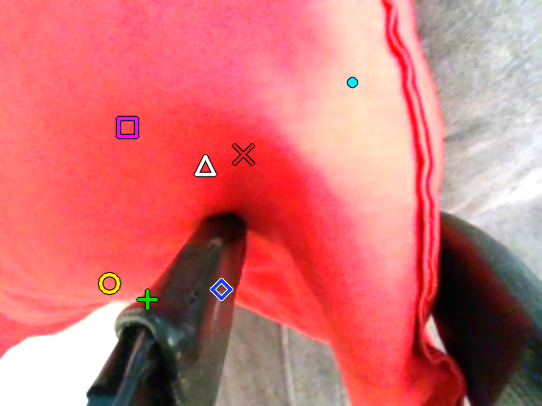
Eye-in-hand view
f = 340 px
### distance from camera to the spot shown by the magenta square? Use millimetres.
84 mm

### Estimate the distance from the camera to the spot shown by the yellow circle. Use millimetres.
127 mm

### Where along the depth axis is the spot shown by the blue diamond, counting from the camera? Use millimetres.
69 mm

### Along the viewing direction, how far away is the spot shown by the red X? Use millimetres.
73 mm

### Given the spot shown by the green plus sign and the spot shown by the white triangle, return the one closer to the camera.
the spot shown by the green plus sign

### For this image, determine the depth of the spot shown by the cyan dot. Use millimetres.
65 mm

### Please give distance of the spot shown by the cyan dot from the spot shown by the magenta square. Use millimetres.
54 mm

